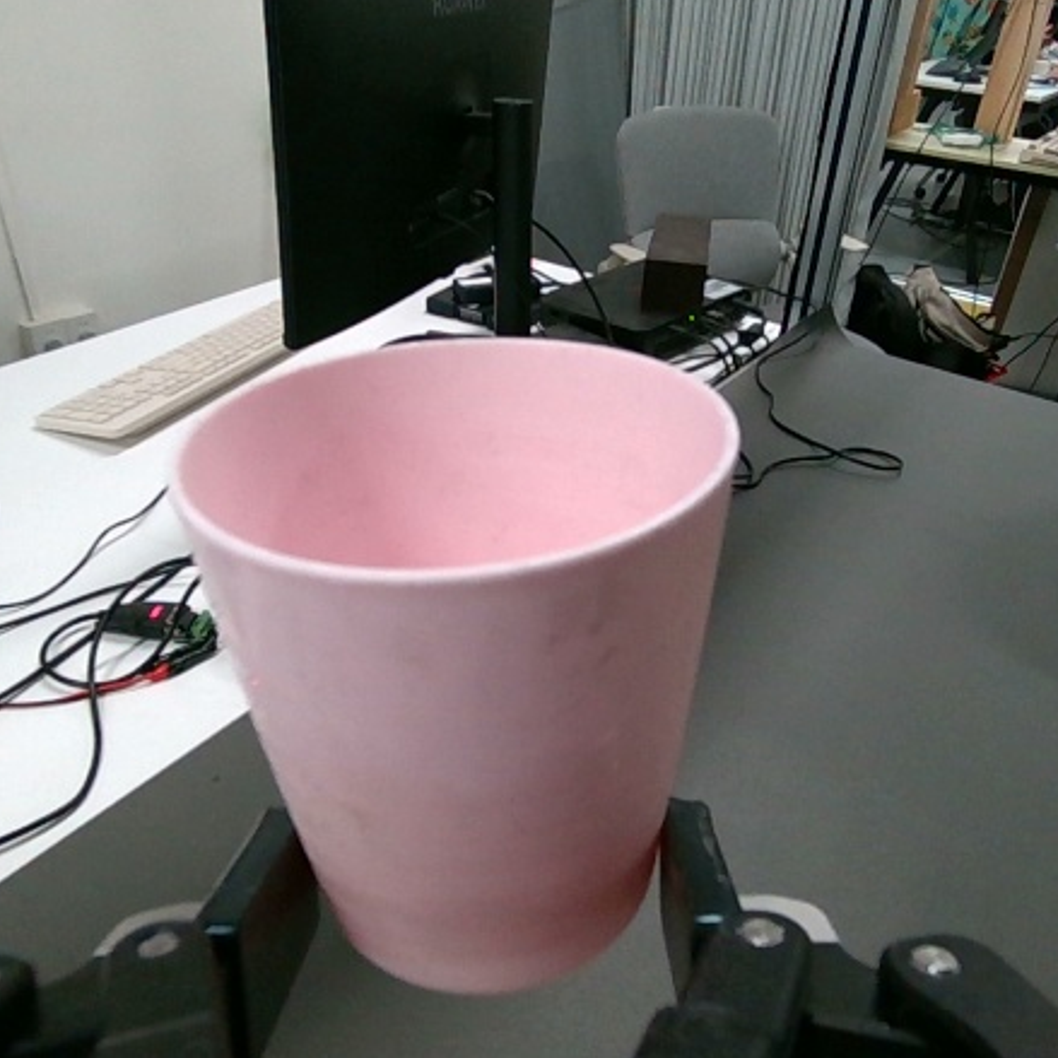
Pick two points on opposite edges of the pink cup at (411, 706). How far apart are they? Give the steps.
True size ≈ 9.8 cm
Opposite edges: (366, 955), (478, 341)
Apparent size = √((478 - 366)² + (955 - 341)²) = 624 px
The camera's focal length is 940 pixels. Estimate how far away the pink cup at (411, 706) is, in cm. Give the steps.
Depth = focal length · true size / apparent size = 940 · 9.8 / 624 = 14.8 cm
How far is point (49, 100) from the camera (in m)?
2.038
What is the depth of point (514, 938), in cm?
13.2
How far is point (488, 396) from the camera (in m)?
0.155
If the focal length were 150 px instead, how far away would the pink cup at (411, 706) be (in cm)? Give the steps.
Depth = focal length · true size / apparent size = 150 · 9.8 / 624 = 2.4 cm
